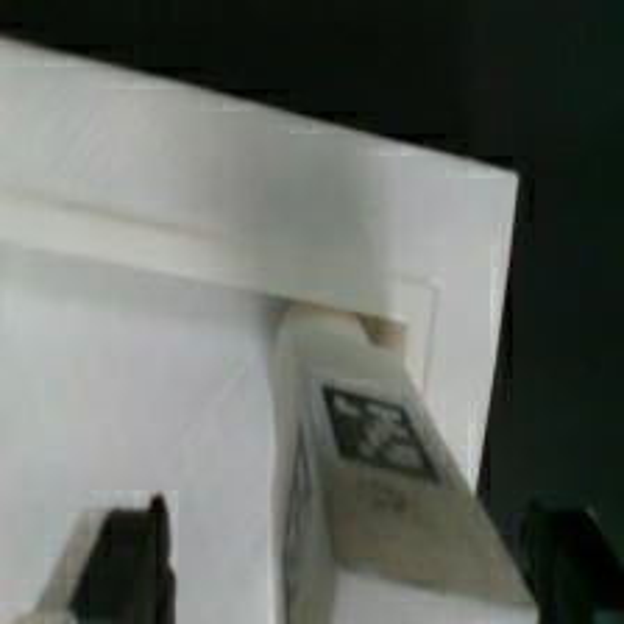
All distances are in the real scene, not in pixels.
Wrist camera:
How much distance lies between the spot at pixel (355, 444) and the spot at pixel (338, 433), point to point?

roughly 0.3 cm

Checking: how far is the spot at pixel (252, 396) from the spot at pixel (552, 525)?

roughly 9.4 cm

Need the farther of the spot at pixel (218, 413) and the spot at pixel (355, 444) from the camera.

the spot at pixel (218, 413)

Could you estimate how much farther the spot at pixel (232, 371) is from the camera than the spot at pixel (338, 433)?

roughly 6.3 cm

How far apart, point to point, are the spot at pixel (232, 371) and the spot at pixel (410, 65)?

roughly 8.1 cm

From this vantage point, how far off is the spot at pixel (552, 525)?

roughly 8.0 cm

